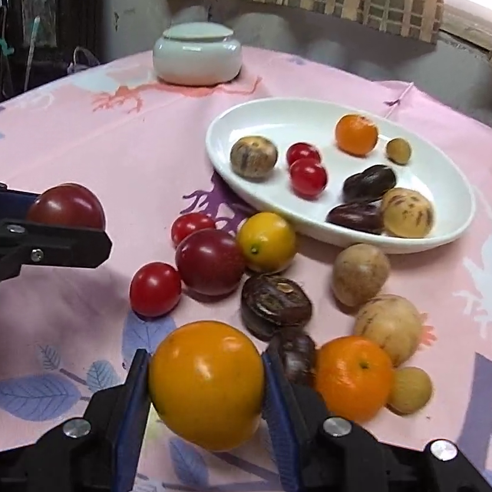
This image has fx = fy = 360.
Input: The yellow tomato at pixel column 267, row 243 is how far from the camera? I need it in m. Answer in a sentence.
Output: The yellow tomato at pixel column 267, row 243 lies at roughly 0.213 metres from the camera.
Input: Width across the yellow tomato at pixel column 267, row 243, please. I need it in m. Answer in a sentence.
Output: The yellow tomato at pixel column 267, row 243 measures 0.035 metres across.
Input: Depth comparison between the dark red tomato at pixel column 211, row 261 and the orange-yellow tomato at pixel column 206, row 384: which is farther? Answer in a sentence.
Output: For the dark red tomato at pixel column 211, row 261 versus the orange-yellow tomato at pixel column 206, row 384, the deeper object is the dark red tomato.
